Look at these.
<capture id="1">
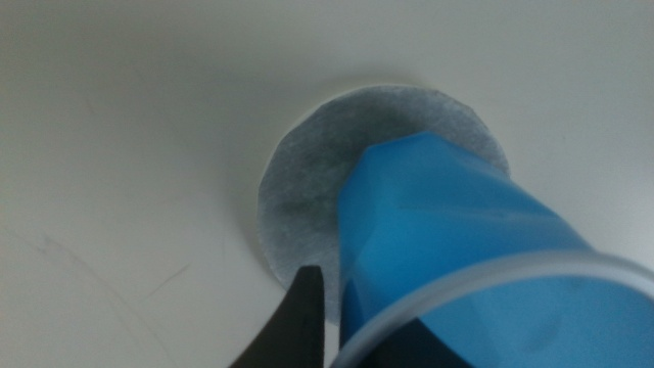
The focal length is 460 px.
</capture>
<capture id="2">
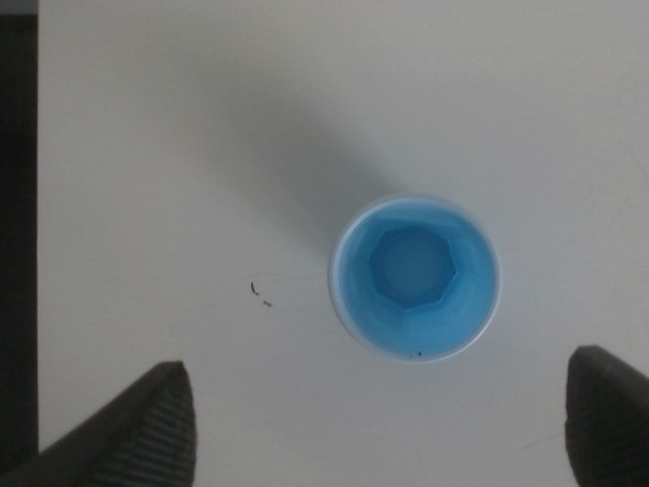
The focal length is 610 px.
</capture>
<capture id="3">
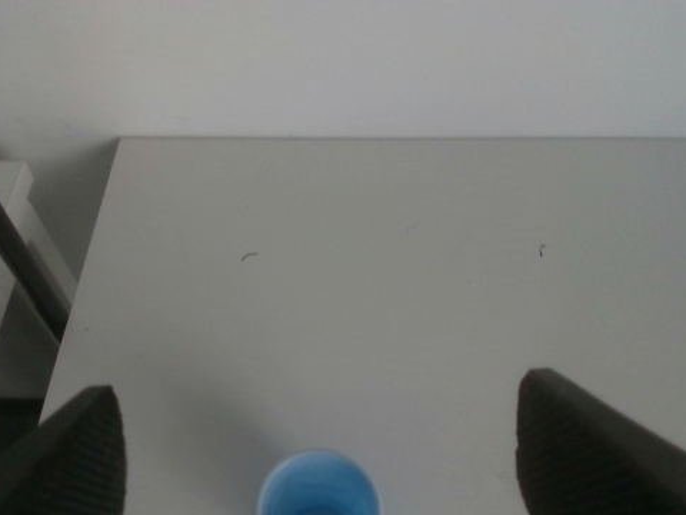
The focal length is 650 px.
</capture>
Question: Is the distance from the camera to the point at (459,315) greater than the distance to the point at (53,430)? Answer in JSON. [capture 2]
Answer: {"value": false}

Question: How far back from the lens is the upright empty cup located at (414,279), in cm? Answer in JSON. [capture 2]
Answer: {"value_cm": 32.9}

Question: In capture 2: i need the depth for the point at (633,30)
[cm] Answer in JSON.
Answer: {"value_cm": 31.6}

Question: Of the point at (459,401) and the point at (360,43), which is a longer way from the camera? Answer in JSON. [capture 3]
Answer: {"value": "point at (360,43)"}

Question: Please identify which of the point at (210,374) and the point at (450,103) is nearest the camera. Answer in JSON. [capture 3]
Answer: {"value": "point at (210,374)"}

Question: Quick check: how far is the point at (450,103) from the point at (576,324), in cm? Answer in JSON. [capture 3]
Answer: {"value_cm": 23.3}

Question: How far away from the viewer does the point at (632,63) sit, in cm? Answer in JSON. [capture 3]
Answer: {"value_cm": 58.6}

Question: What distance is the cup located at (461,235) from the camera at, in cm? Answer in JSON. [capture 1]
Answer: {"value_cm": 15.2}

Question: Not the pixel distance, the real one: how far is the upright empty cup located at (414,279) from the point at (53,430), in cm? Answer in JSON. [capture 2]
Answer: {"value_cm": 21.7}

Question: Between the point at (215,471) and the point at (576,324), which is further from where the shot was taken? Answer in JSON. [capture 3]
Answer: {"value": "point at (576,324)"}

